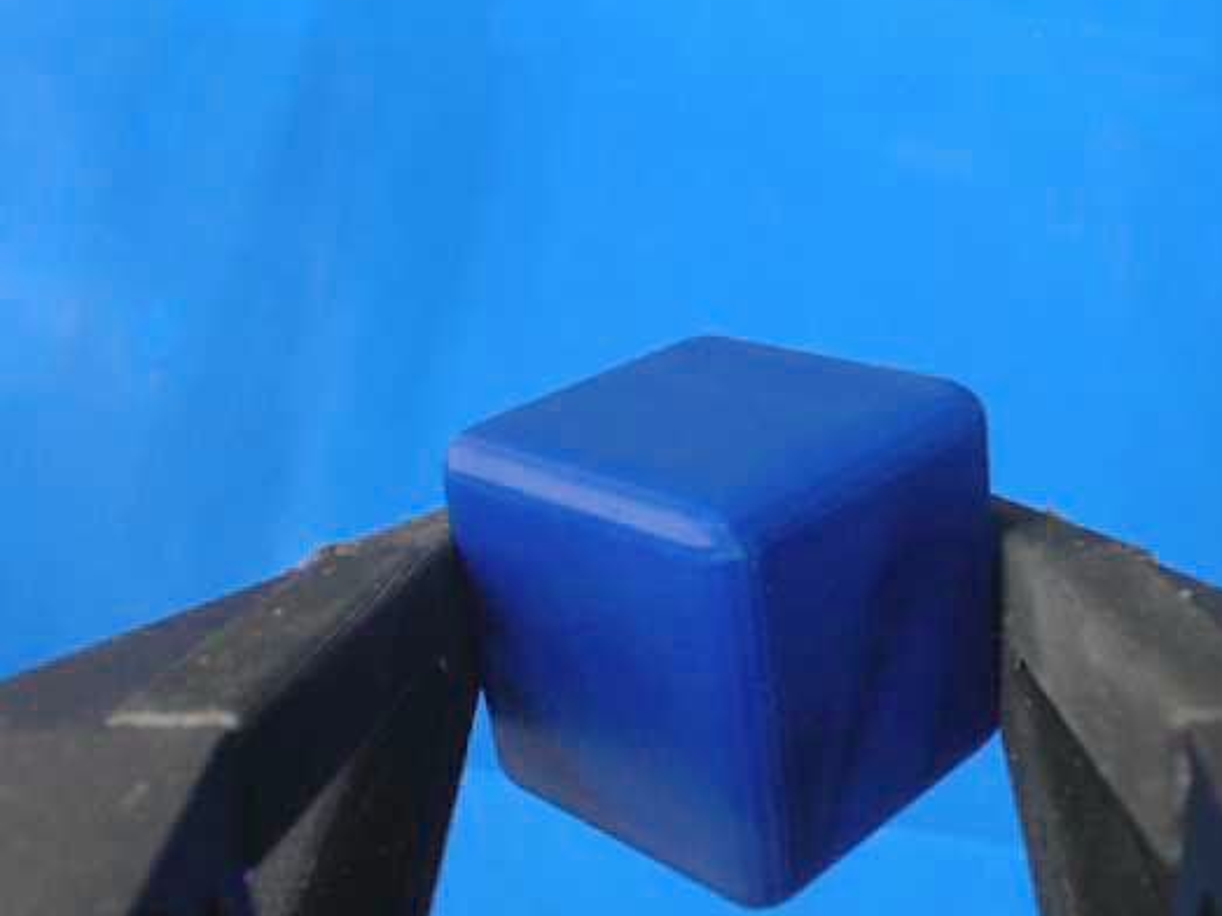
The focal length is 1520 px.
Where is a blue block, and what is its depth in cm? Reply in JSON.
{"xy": [725, 543], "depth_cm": 11.2}
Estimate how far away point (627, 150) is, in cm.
47.0
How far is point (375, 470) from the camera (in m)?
0.42
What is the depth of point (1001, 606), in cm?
13.3
